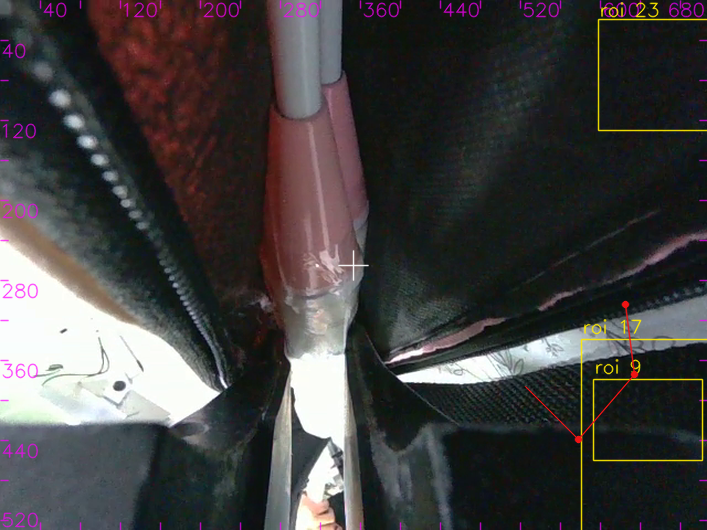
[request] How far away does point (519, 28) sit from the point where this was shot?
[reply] about 0.079 meters
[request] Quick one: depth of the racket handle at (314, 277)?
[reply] about 0.109 meters
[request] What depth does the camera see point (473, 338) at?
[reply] about 0.129 meters
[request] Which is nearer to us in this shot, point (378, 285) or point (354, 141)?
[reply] point (354, 141)
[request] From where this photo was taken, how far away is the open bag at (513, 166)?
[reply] about 0.095 meters
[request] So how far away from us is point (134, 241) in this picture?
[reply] about 0.070 meters
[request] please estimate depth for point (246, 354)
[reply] about 0.115 meters
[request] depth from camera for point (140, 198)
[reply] about 0.066 meters
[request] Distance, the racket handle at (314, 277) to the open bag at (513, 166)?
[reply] about 0.048 meters
